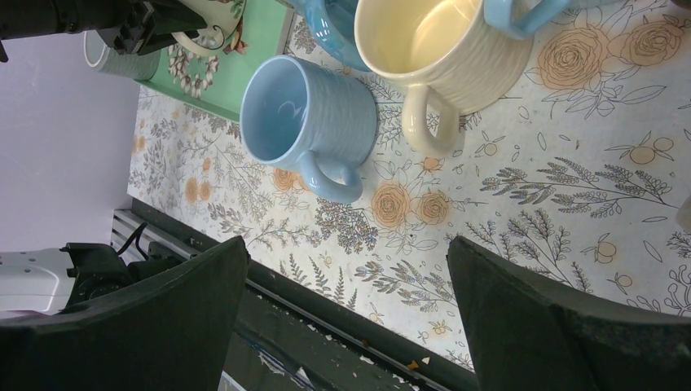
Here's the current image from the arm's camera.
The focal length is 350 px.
(1) A scanner reads this picture one horizontal line at a time, beginning with the top line. Which of the light blue mug at x=308, y=110 or the cream mug at x=430, y=46 does it reach first?
Solution: the cream mug
(2) Sorting by position in the frame with the highest in the image listed first, which of the cream mug at x=430, y=46 or the light blue mug at x=308, y=110 comes first?
Solution: the cream mug
(3) If a pointer landed on the cream mug at x=430, y=46 when it was meant for the light blue mug at x=308, y=110, which direction would correct it, right or left?
Solution: left
(4) From the viewpoint of someone standing in front of the camera but facing toward the lens, on which side, left or right, does the light blue mug at x=308, y=110 sit relative to the cream mug at x=430, y=46?
Solution: right
